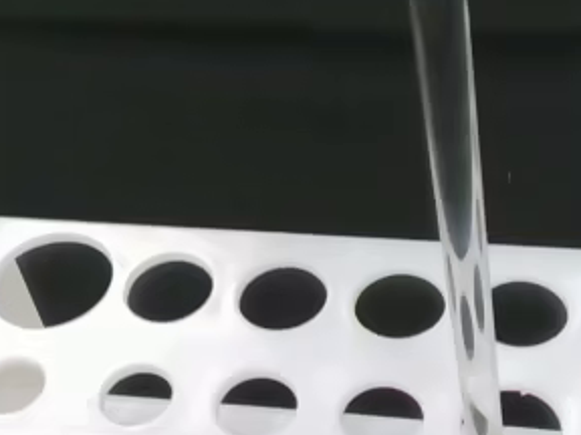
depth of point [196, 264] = 0.310 metres
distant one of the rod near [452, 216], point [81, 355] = point [81, 355]
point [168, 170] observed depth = 0.462 metres
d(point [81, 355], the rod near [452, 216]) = 0.122 metres
